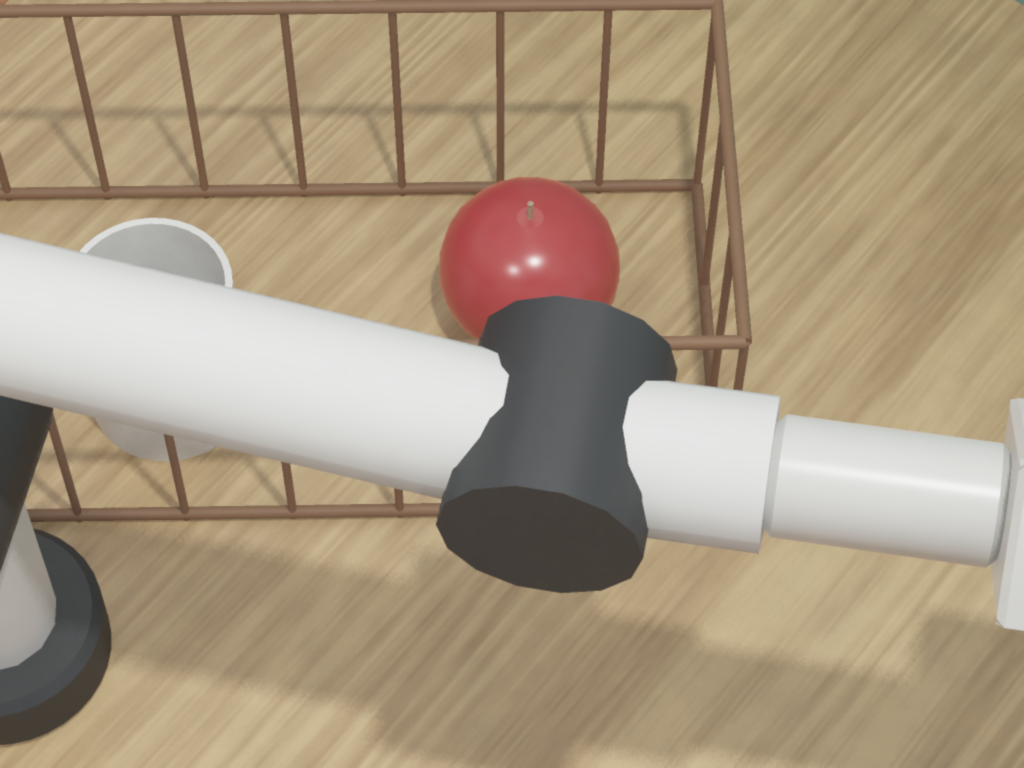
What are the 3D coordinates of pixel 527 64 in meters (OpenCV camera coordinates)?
(0.008, -0.158, 1.216)

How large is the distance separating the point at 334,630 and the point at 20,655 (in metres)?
0.134

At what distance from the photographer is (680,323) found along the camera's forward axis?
113.3cm

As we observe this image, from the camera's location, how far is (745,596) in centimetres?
105.7

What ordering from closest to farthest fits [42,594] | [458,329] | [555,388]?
1. [555,388]
2. [42,594]
3. [458,329]

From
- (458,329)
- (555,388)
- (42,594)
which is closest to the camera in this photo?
(555,388)

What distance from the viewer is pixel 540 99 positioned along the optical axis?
3.951 feet

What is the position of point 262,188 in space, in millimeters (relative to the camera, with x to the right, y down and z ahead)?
(-118, -93, 1166)

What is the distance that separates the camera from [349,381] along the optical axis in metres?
0.787

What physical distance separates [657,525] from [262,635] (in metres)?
0.302

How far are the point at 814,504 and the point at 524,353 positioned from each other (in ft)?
0.345

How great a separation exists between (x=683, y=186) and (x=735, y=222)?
176mm

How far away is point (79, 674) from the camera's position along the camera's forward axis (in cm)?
100.4

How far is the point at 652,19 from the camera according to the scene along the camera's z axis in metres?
1.232

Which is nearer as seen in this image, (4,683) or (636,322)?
(636,322)

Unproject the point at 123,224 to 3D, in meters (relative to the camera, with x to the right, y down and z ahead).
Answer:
(-0.167, -0.069, 1.057)

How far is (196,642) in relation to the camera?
1045 millimetres

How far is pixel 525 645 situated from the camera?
3.426 ft

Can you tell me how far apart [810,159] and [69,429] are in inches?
14.75

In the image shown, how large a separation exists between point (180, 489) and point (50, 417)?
13.0cm

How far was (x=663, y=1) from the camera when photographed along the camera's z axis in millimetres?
1059

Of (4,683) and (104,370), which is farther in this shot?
(4,683)
